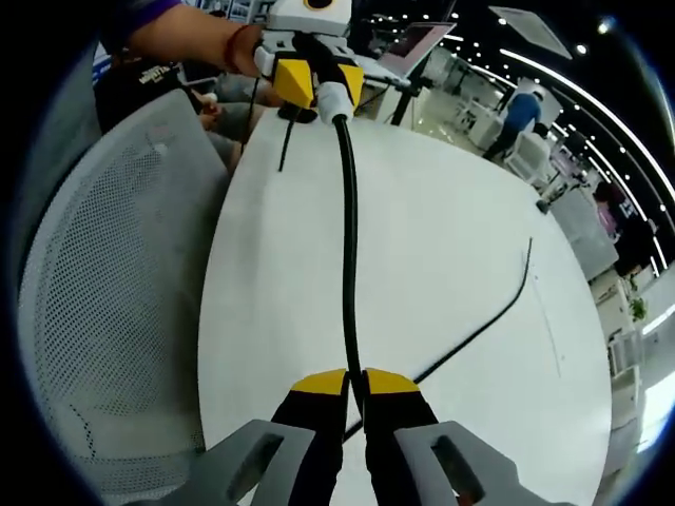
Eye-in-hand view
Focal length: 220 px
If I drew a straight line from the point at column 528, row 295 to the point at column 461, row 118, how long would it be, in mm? The 3D distance between the point at column 528, row 295 and the point at column 461, row 118 comes to 4441 mm.
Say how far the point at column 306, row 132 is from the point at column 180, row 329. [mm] The direct distance between the point at column 306, row 132 and the point at column 180, row 329 works out to 429 mm.
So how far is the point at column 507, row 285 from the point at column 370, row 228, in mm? The point at column 507, row 285 and the point at column 370, row 228 sit about 274 mm from each other.
